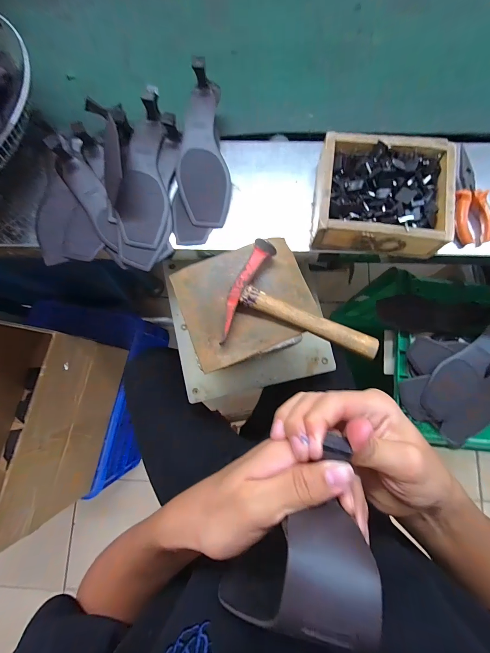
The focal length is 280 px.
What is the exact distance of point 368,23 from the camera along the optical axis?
1.740 ft

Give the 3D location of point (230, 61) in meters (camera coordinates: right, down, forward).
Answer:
(-0.028, -0.516, 0.541)

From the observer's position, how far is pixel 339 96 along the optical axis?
510 mm

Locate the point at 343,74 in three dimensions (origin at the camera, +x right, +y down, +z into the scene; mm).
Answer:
(181, -465, 514)

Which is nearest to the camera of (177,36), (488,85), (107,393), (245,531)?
(245,531)

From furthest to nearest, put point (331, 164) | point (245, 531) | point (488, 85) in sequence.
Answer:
point (488, 85)
point (331, 164)
point (245, 531)

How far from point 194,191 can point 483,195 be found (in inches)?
17.40

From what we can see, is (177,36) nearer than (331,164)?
No

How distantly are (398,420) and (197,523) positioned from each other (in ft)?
0.514

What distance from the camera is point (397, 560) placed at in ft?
0.734

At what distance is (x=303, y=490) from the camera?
16.5cm

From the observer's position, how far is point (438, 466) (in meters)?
0.191

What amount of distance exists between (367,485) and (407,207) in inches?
14.13

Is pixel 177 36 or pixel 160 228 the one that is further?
pixel 177 36

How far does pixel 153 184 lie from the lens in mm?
444

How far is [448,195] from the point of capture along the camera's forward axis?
38.0 cm

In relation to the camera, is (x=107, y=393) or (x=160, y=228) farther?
(x=107, y=393)

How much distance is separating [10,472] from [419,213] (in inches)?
32.67

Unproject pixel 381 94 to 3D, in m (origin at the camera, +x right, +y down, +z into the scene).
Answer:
(0.252, -0.429, 0.514)

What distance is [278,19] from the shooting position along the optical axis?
557 millimetres

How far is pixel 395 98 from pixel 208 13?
16.82 inches

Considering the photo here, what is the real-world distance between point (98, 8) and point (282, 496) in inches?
37.14

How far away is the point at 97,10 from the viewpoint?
583 millimetres
